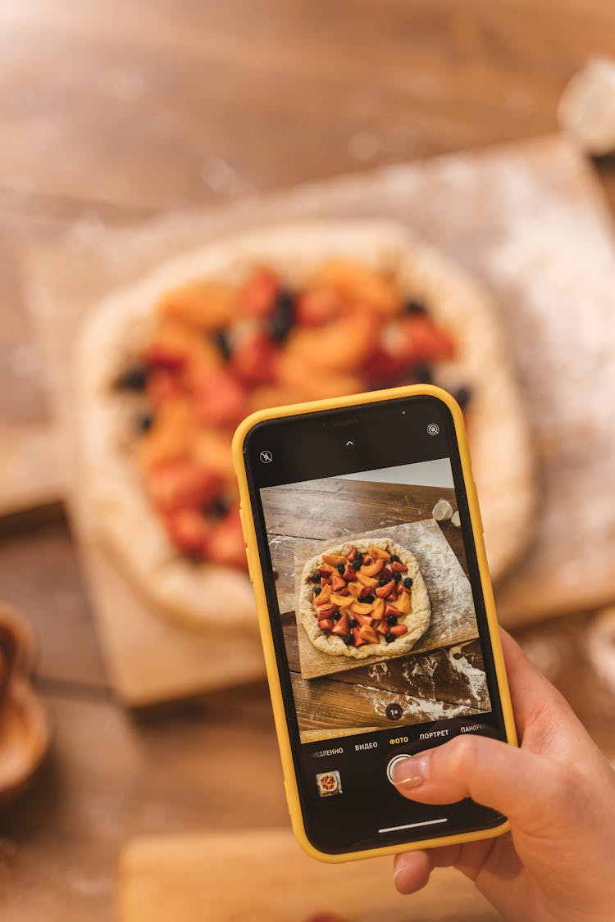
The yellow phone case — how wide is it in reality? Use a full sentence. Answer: Measured across, the yellow phone case comes to 8.5 cm.
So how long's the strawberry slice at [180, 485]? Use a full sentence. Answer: At its longest, the strawberry slice at [180, 485] measures roughly 3.8 cm.
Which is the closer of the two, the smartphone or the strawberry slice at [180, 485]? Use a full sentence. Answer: Of the strawberry slice at [180, 485] and the smartphone, the one nearer the lens is the smartphone.
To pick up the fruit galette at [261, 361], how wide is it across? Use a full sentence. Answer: The fruit galette at [261, 361] has a width of 23.5 cm.
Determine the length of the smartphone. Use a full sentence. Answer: The physical length of the smartphone comes to roughly 16.7 cm.
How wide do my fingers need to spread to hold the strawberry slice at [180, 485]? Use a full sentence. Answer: The width across the strawberry slice at [180, 485] works out to 2.6 cm.
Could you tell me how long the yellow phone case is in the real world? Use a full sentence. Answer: The physical length of the yellow phone case comes to roughly 16.7 cm.
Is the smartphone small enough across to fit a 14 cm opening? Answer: Yes
